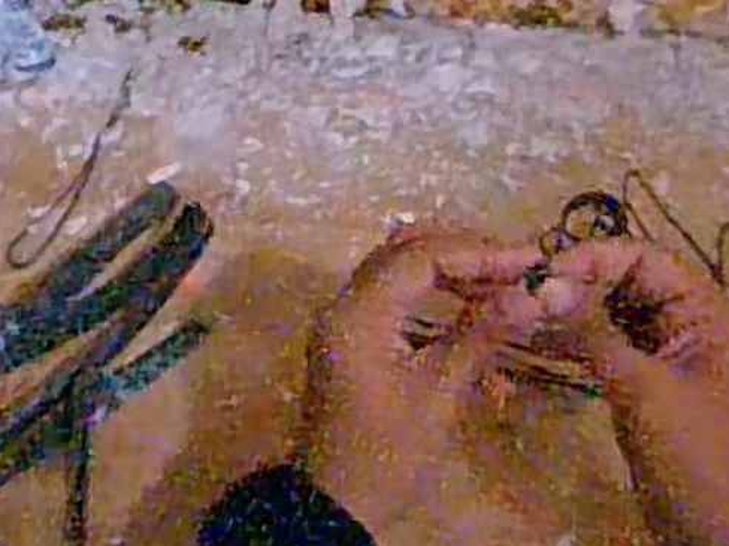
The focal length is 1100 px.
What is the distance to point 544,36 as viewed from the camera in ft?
2.054

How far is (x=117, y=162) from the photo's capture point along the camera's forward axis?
58.7 centimetres

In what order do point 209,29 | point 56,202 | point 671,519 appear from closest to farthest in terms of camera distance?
point 671,519 < point 56,202 < point 209,29

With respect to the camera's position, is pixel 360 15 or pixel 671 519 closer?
pixel 671 519

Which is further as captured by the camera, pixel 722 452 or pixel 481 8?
pixel 481 8

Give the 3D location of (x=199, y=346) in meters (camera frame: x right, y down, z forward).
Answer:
(-0.078, 0.034, 0.521)

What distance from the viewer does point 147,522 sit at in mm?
471

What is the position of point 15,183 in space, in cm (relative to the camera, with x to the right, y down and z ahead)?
(-18.4, -4.7, 57.6)

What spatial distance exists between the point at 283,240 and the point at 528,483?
0.586 feet

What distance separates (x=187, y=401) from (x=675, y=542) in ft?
0.720

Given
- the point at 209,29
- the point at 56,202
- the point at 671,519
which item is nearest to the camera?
the point at 671,519

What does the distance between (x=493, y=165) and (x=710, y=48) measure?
0.472 feet

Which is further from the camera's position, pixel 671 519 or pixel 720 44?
pixel 720 44

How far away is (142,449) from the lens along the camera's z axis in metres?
0.489

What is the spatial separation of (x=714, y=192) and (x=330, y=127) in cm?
20.4

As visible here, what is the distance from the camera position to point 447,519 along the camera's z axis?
456 millimetres

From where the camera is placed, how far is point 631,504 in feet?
1.462

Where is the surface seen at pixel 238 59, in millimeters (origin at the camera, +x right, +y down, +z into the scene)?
(-72, -122, 623)

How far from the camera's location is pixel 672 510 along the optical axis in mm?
441

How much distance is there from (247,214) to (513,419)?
0.183 m

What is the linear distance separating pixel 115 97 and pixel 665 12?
1.010ft

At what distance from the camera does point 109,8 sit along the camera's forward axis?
644 mm

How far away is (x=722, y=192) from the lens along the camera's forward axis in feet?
1.877
